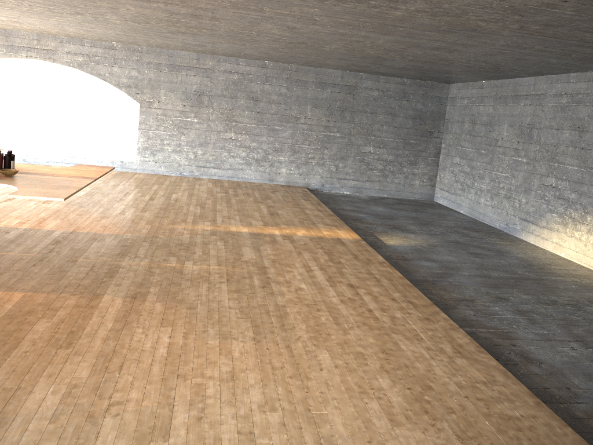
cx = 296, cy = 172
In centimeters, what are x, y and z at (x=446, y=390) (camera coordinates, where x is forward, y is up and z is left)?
(301, -128, -89)

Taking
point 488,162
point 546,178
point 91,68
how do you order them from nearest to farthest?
point 546,178
point 488,162
point 91,68

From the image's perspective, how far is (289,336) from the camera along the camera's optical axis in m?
3.51

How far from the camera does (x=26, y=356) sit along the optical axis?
114 inches

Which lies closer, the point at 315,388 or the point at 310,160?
the point at 315,388

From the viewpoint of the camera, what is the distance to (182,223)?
6.41 meters

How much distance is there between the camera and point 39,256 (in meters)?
4.59

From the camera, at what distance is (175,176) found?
34.1 feet

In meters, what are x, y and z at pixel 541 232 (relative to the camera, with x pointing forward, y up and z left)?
(7.74, -0.91, -3.70)

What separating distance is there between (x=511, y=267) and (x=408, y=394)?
3972mm

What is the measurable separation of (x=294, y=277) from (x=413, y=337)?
4.61 feet

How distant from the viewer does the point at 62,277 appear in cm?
415

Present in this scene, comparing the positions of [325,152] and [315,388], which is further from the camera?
[325,152]

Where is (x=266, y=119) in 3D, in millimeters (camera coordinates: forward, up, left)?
(10642, 1118, 633)

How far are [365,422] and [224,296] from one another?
1.80 m

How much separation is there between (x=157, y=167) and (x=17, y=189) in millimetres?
6635

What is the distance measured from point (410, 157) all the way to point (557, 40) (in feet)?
20.4

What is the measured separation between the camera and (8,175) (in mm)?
4263

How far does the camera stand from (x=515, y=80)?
8735mm

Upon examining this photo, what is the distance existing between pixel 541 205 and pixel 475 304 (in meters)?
3.68

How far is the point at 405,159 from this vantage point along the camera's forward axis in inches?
442

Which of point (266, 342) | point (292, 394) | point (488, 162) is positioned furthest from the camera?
point (488, 162)
